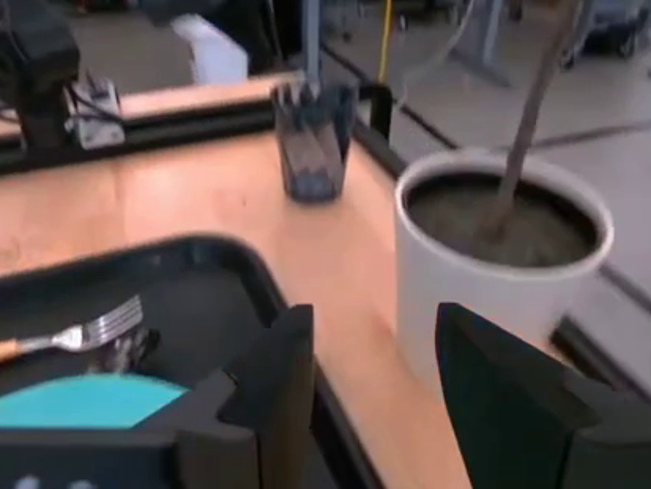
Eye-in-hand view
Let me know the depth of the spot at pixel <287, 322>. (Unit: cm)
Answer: The spot at pixel <287, 322> is at a depth of 9.4 centimetres.
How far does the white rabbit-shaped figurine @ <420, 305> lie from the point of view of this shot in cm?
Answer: There isn't a white rabbit-shaped figurine in this view.
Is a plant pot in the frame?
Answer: yes
